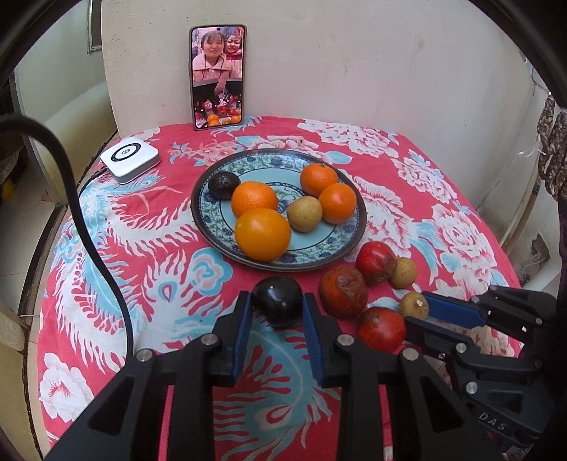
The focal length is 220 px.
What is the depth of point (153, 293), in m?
0.128
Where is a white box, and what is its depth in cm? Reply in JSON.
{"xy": [129, 160], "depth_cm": 19.5}
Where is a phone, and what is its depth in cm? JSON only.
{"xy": [218, 76], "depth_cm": 22.4}
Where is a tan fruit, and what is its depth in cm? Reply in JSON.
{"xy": [305, 214], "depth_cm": 15.2}
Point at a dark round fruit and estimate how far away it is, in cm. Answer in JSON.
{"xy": [279, 299], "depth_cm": 11.0}
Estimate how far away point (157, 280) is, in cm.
13.5
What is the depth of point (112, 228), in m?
0.154
